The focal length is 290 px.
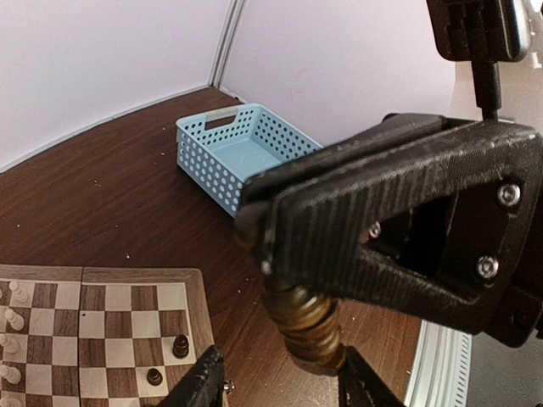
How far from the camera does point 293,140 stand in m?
0.545

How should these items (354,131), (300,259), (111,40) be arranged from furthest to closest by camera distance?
(354,131) → (111,40) → (300,259)

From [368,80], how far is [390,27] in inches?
5.64

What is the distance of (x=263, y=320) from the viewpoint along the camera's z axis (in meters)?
0.338

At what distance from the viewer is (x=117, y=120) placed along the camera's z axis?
0.508 meters

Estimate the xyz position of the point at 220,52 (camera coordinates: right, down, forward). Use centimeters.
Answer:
(-16.9, -45.7, 72.0)

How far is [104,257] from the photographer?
0.314m

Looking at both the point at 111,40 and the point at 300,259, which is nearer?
the point at 300,259

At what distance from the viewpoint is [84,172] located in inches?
15.35

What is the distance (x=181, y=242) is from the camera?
375 mm

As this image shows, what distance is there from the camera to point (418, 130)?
0.249ft

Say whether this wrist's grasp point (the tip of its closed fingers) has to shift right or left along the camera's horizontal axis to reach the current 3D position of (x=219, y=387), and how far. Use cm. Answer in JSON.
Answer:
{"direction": "left", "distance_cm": 2.2}

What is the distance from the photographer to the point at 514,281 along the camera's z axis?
67 millimetres

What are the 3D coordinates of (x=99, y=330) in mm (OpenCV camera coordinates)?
(-182, 120, 234)

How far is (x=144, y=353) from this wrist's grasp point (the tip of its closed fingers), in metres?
0.216

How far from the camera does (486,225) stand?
6.6 centimetres

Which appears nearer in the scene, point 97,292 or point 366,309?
point 97,292

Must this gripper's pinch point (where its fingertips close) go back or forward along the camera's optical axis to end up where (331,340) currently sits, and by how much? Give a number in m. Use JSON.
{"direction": "back", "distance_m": 0.024}

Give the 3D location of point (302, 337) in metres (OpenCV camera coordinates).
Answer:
(0.006, 0.031, 0.065)

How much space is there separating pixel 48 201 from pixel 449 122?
1.544ft

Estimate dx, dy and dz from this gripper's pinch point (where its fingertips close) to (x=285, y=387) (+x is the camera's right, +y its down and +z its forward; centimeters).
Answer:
(0.6, 14.7, 19.1)

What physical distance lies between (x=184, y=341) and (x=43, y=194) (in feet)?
1.064

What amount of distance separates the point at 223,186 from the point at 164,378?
0.270 m

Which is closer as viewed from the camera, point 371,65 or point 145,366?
point 145,366

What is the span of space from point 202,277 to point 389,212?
30.5cm

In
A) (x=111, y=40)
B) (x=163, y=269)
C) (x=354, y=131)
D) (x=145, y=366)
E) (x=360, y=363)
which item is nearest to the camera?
(x=360, y=363)

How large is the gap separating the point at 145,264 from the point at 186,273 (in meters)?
0.061
